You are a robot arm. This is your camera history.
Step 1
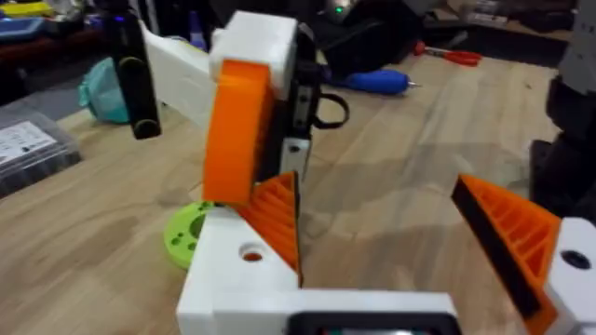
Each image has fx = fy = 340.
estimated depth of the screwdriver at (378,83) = 64.6 cm
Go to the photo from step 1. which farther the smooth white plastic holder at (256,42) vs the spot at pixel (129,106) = The spot at pixel (129,106)
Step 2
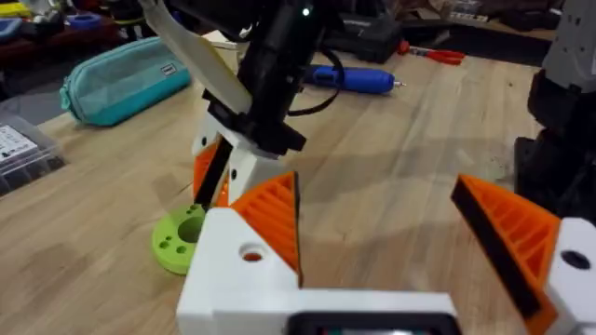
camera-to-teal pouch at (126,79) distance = 57.6 cm
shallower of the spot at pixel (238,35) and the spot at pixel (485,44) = The spot at pixel (238,35)
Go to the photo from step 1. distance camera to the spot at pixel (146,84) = 28.4 cm
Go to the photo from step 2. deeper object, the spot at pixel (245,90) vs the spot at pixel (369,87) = The spot at pixel (369,87)
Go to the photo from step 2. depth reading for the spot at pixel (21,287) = 32.2 cm
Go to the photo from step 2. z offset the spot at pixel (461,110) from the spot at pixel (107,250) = 26.9 cm
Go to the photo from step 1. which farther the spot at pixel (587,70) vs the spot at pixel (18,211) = The spot at pixel (18,211)
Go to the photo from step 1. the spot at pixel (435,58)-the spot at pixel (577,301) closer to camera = The spot at pixel (577,301)
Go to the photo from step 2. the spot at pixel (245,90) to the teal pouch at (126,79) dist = 40.2 cm
